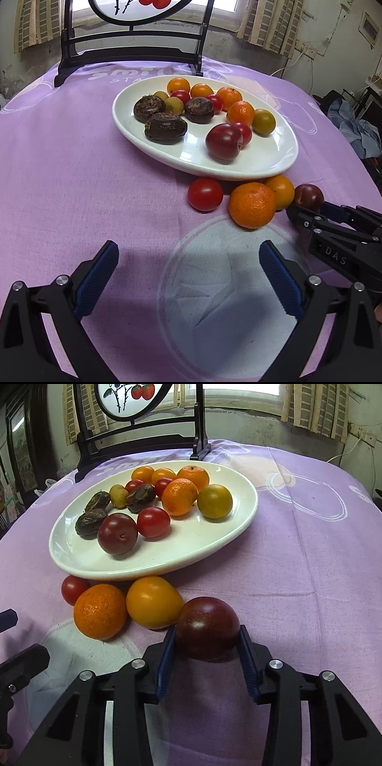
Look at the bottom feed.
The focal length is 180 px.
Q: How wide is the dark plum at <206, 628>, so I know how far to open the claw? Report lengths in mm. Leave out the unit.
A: 37
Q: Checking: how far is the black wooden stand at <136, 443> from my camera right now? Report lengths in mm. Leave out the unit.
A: 329
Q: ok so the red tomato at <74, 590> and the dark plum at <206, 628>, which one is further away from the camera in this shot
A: red tomato
